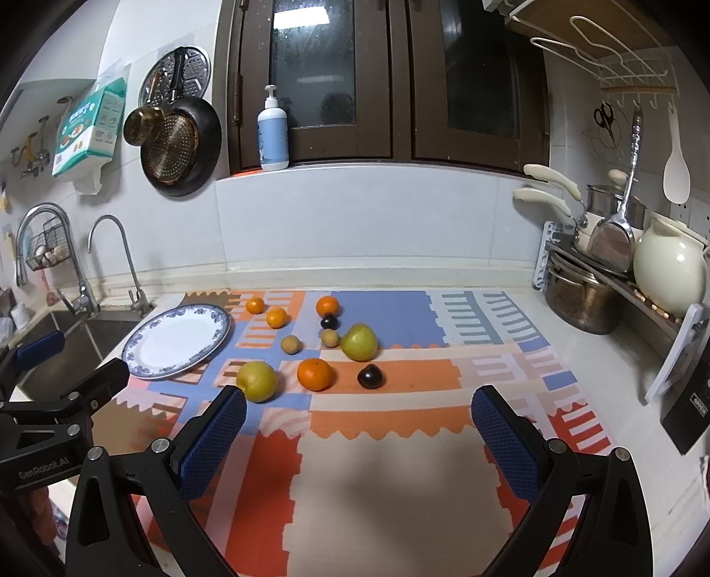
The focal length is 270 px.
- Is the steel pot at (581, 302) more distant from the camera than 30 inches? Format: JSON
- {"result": false}
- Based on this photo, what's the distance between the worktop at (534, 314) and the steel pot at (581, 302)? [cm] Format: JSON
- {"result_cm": 10.3}
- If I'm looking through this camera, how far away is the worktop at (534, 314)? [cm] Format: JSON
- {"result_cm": 45.2}
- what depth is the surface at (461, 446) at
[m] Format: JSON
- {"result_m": 0.235}
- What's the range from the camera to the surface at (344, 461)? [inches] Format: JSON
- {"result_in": 9.0}
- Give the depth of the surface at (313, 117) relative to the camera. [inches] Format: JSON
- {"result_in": 18.7}
